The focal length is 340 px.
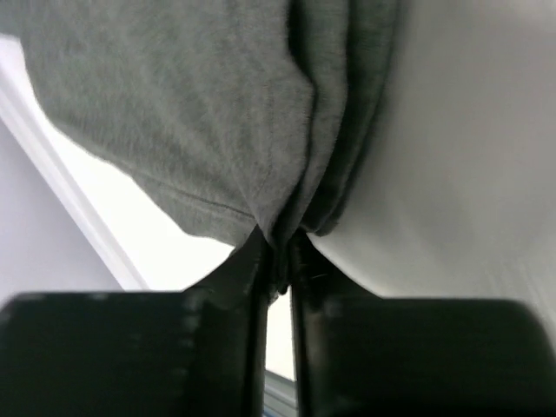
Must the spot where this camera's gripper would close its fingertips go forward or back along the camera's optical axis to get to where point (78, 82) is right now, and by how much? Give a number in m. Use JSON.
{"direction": "forward", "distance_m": 0.055}

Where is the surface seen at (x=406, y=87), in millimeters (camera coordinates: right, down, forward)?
(38, -34, 99)

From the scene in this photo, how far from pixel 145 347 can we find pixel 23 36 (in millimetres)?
280

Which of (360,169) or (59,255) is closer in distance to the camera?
(360,169)

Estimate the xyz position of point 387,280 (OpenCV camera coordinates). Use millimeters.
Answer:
(48, 34, 147)

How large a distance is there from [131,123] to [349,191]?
12.9 cm

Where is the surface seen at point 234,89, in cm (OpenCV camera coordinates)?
(-1.6, -4.1, 12.2)

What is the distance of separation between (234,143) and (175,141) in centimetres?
4.9

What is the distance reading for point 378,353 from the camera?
0.035m

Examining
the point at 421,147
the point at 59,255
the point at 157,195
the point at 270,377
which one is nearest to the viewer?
the point at 421,147

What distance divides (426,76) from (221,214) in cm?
11.2

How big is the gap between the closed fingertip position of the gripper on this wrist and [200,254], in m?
0.147

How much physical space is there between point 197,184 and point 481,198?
122mm

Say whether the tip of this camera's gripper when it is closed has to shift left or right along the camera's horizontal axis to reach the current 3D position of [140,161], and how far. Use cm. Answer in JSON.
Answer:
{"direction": "left", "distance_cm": 7.7}

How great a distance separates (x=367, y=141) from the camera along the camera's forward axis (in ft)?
0.376

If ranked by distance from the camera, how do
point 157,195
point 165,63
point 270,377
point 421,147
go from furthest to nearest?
1. point 270,377
2. point 157,195
3. point 165,63
4. point 421,147

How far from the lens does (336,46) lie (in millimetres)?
93

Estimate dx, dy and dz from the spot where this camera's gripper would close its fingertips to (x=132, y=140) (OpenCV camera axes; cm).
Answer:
(-8.2, -5.2, 4.2)

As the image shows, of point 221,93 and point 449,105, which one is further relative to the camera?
point 221,93

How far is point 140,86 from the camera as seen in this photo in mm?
168

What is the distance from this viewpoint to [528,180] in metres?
0.093

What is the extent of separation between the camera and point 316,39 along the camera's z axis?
95 mm

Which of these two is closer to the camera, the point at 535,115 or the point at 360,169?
the point at 535,115

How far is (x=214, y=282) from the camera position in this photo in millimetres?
83

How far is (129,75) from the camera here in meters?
0.171

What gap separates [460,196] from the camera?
4.26 inches

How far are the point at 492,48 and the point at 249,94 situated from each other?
7.2 centimetres
